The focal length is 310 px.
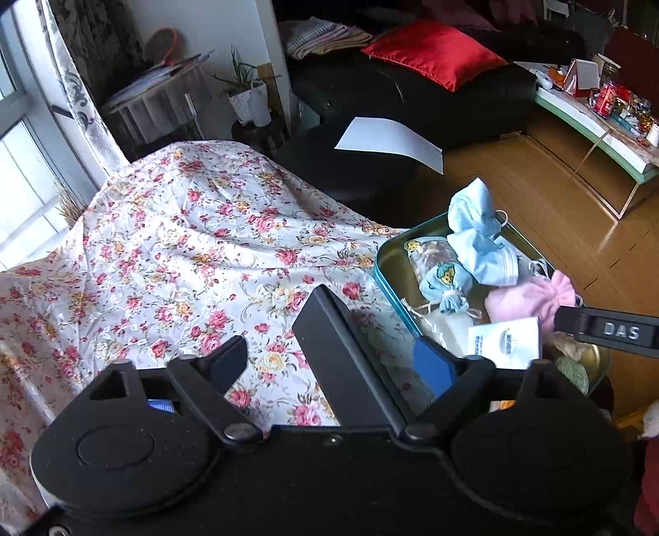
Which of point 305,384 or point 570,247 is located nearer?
point 305,384

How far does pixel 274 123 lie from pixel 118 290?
75.1 centimetres

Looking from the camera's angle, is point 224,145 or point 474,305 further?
point 224,145

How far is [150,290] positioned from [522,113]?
1407 mm

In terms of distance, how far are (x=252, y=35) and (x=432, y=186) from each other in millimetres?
805

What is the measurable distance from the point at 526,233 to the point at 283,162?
2.414 feet

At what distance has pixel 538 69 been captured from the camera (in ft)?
3.33

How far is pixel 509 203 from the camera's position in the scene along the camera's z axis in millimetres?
888

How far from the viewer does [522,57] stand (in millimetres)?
1265

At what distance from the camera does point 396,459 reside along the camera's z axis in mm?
52

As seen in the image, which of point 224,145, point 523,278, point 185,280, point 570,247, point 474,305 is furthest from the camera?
point 570,247

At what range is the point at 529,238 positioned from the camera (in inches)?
31.41

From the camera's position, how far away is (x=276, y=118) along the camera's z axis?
0.94 meters

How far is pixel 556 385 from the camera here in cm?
6.5

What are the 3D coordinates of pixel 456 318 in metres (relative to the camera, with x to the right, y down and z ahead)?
(0.128, 0.051, 0.296)

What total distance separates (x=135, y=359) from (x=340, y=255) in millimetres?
294

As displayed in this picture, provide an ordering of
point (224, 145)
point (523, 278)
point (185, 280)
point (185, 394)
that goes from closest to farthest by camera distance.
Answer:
point (185, 394)
point (523, 278)
point (185, 280)
point (224, 145)

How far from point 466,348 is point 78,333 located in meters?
0.51

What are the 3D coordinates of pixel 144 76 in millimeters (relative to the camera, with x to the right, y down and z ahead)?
(-513, -527, 604)

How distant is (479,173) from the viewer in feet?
3.23

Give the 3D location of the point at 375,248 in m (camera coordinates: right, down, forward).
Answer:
(0.054, -0.026, 0.381)

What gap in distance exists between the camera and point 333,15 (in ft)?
3.64
